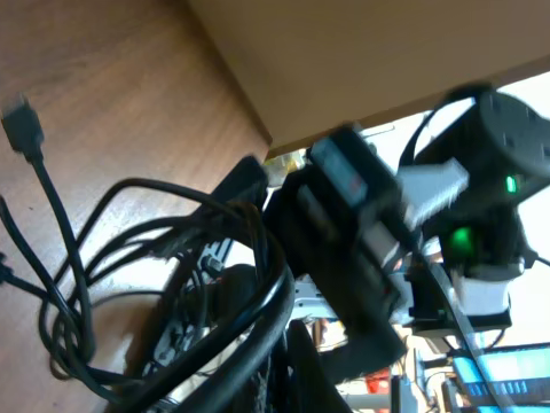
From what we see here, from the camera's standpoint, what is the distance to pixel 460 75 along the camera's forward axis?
0.77 m

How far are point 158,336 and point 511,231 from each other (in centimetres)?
45.0

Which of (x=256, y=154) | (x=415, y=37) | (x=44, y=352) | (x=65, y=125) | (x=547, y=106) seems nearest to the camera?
(x=44, y=352)

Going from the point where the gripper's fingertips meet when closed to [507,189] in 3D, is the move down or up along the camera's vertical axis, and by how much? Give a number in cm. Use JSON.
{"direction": "up", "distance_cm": 4.3}

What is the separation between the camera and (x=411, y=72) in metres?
0.80

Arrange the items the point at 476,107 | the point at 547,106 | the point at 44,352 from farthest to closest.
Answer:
1. the point at 547,106
2. the point at 44,352
3. the point at 476,107

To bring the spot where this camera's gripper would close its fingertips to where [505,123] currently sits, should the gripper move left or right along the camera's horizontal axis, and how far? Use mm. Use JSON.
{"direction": "right", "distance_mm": 124}

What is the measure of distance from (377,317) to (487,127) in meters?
0.12

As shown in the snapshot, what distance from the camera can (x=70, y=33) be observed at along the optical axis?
0.54m

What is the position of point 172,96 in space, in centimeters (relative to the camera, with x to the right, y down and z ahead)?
(-18.9, -20.2, 69.3)

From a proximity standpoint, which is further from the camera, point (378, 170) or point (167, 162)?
point (167, 162)

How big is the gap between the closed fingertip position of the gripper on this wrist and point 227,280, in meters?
0.43

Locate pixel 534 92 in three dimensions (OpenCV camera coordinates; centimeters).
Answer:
(165.9, -72.8, 229.7)

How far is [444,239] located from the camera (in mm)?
276

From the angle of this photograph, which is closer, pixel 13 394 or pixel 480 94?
pixel 480 94

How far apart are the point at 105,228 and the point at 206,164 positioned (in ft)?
0.86

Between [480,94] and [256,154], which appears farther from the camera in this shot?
[256,154]

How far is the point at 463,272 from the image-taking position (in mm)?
283

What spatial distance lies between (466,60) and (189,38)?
579 mm

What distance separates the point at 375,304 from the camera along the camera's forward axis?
0.606ft

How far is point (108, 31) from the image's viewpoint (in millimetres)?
601

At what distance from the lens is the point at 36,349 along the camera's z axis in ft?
1.32

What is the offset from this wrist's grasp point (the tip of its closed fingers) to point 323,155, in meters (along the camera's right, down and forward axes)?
(0.021, -0.058, 0.082)

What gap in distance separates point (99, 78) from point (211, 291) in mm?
359

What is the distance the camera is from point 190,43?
30.94 inches

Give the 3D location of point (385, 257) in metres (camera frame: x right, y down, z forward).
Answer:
(0.058, 0.027, 0.193)

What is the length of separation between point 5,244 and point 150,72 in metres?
0.38
